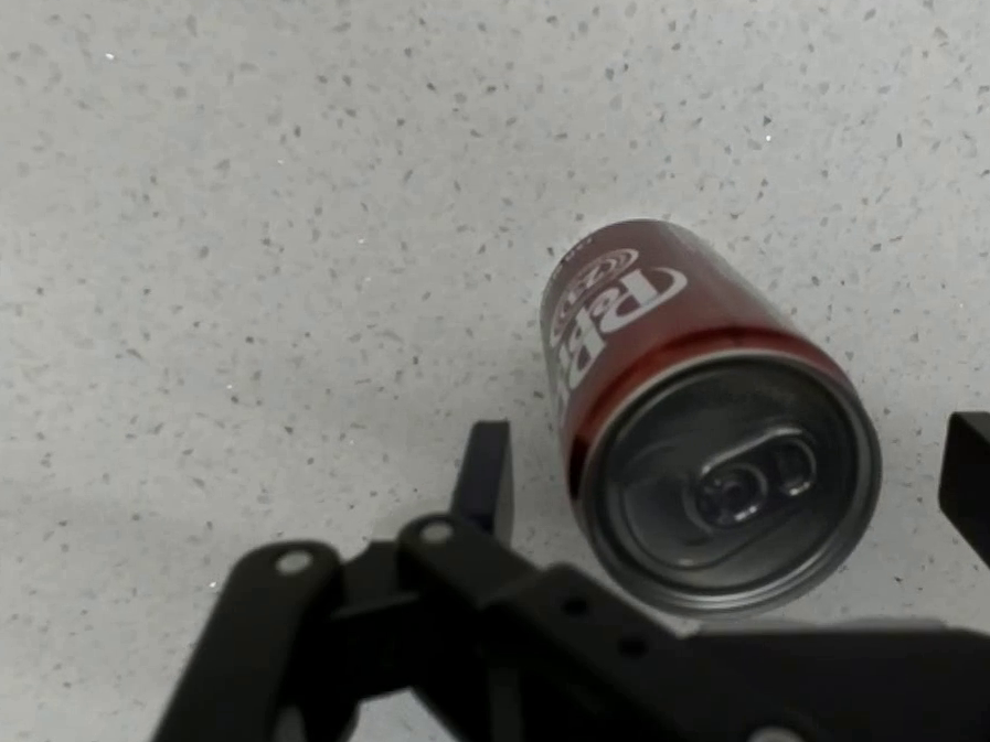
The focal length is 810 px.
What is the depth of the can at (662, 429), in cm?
14.2
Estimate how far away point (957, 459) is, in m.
0.157
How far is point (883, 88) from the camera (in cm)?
22.3
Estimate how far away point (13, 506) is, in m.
0.241
